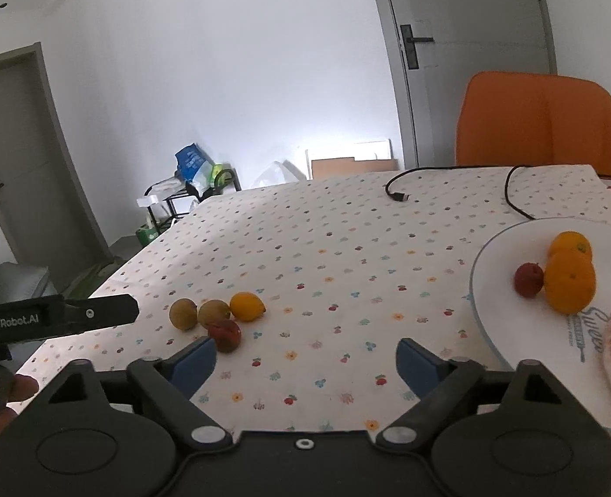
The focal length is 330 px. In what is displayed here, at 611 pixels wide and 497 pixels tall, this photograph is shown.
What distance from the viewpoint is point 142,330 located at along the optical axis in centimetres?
27.6

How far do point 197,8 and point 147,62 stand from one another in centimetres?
49.3

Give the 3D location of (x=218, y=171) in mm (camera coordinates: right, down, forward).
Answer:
(-504, -451, 1810)

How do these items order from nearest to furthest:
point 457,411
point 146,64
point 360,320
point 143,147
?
point 457,411, point 360,320, point 146,64, point 143,147

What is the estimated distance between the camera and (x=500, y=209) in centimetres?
32.1

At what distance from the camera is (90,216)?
224.5cm

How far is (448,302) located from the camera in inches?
8.71

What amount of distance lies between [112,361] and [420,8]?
169.9 centimetres

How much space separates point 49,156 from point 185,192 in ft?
4.223

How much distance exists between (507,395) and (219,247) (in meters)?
0.369

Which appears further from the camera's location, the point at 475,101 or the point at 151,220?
the point at 151,220

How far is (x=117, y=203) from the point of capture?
233.6 centimetres

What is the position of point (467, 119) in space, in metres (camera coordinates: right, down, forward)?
(0.315, -0.255, 0.546)

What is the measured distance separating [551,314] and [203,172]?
1860 millimetres

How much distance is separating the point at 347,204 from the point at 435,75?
132.1 centimetres

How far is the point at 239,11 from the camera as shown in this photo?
1400 mm

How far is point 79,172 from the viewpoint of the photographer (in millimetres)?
2210

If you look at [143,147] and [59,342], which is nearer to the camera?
[59,342]

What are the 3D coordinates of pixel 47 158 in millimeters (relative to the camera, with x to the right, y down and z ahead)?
(-1984, -725, 1867)

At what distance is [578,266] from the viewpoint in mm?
158

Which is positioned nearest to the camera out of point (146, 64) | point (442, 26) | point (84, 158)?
point (442, 26)

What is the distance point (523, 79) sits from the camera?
20.53 inches

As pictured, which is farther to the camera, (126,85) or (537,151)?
(126,85)
